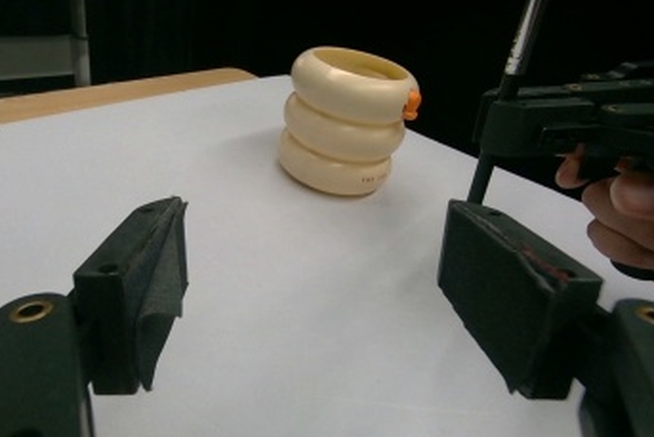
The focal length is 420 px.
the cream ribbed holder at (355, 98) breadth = 9.5 cm
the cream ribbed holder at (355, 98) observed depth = 29.4 cm
